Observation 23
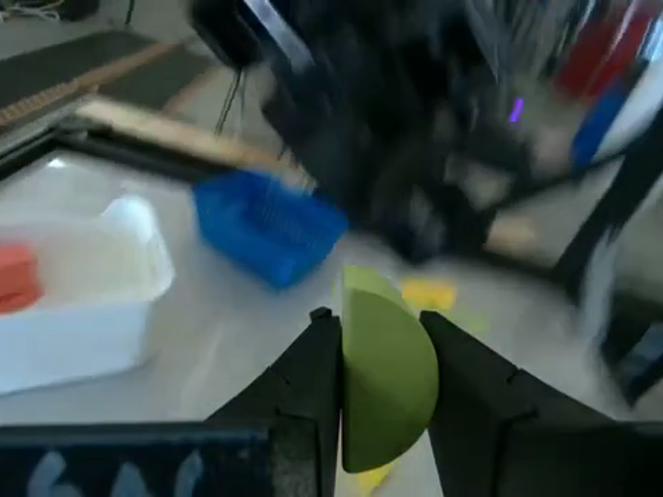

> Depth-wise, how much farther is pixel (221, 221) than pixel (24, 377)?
roughly 171 millimetres
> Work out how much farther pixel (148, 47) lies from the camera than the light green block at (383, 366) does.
roughly 3351 millimetres
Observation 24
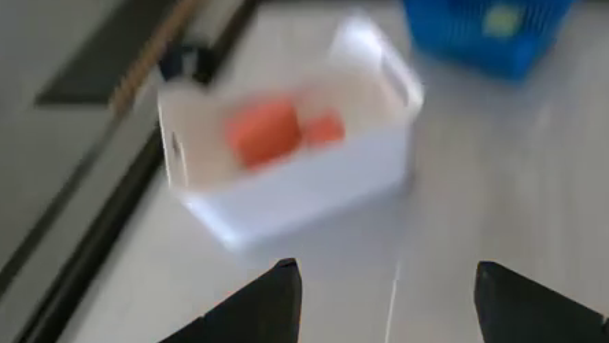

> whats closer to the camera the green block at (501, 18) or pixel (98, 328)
pixel (98, 328)
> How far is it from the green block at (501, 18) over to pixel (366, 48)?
roughly 170 millimetres
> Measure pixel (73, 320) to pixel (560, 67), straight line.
roughly 501 millimetres
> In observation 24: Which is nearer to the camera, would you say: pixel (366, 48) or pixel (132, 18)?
pixel (366, 48)
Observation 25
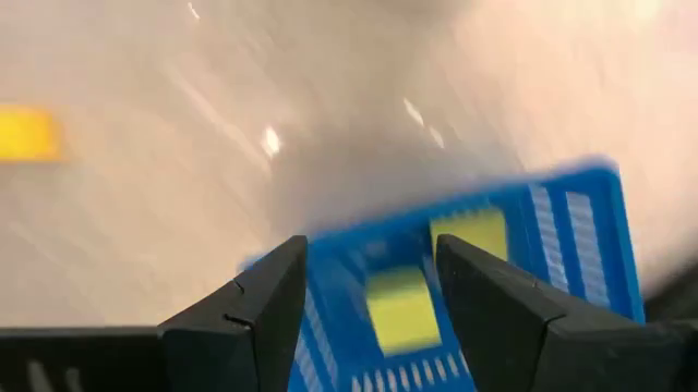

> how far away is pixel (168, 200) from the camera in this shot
roughly 201 millimetres
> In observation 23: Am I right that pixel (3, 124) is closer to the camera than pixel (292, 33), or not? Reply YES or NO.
NO
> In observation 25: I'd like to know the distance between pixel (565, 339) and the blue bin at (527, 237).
roughly 155 millimetres
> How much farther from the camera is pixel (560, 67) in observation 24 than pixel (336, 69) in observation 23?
213 millimetres
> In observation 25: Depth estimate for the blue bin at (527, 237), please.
roughly 196 millimetres
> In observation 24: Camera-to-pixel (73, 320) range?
roughly 369 millimetres
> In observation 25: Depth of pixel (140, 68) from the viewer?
roughly 188 millimetres
